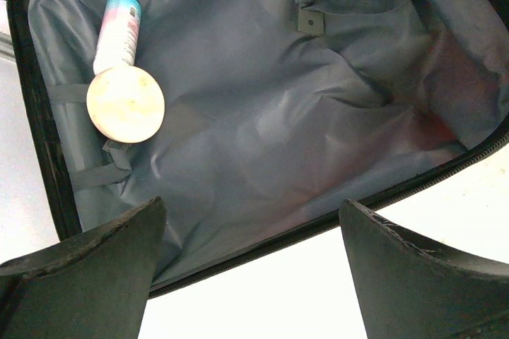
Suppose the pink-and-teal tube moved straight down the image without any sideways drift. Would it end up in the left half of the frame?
yes
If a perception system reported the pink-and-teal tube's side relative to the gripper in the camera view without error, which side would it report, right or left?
left
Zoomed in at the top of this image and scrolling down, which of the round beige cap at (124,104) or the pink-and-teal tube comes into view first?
the pink-and-teal tube
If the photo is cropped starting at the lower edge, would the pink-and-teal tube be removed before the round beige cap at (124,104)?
no
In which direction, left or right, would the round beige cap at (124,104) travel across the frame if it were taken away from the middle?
left
